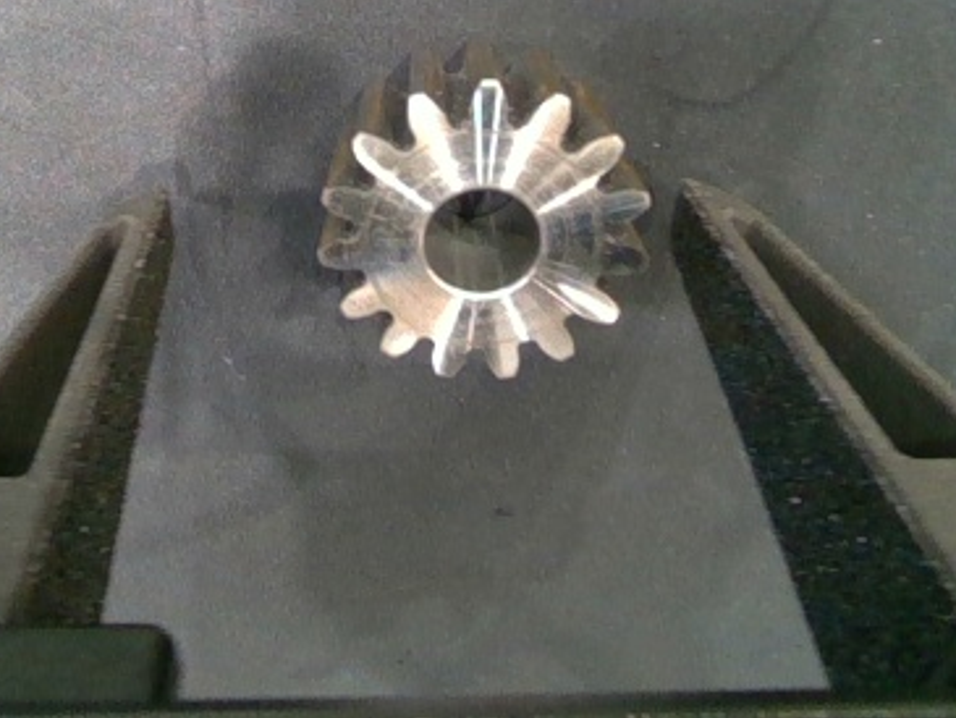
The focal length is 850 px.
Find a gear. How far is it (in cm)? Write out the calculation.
Position in the image: (483, 213)
Opposite edges: (428, 340), (557, 68)
Size in pixels = sqrt((557 - 428)^2 + (340 - 68)^2) = 301 px
Real size ≈ 4.1 cm
Distance from the camera = focal length * real size / size in pixels = 850 * 4.1 / 301 = 11.6 cm
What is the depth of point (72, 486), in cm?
7.6
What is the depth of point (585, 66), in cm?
11.9
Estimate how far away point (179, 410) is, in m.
0.154
